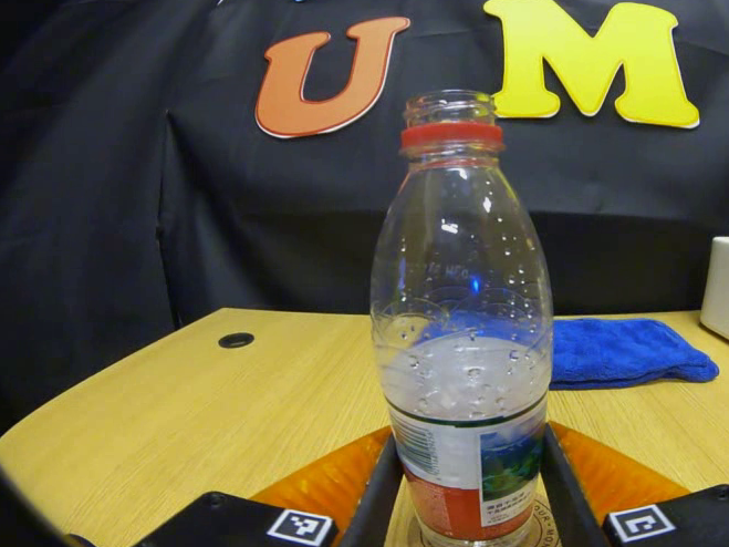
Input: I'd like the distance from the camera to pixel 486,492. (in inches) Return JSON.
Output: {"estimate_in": 3.5}
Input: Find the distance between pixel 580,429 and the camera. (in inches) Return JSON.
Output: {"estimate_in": 8.1}
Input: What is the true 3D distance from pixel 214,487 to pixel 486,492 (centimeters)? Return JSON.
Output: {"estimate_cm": 19.7}
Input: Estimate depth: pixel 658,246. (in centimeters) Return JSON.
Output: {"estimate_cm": 36.8}
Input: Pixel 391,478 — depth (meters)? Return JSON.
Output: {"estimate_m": 0.104}
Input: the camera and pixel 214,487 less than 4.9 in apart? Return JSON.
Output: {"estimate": false}
